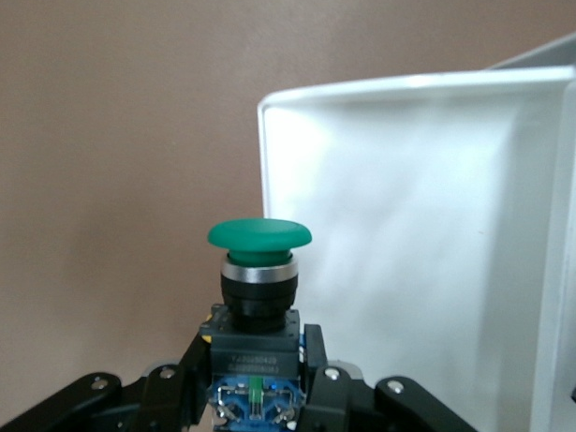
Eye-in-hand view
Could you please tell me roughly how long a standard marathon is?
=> About 42 kilometres
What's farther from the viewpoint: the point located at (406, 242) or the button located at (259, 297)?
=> The point located at (406, 242) is further away.
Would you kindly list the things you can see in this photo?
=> I can see a green-capped push button, black gripper fingers, a white tray-like container and a plain brownish surface.
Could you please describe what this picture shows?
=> A black gripper holds a push button with a green mushroom-shaped cap beside a white tray-like container, over a plain brownish surface.
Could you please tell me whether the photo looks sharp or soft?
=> The photo looks rather soft and slightly grainy.
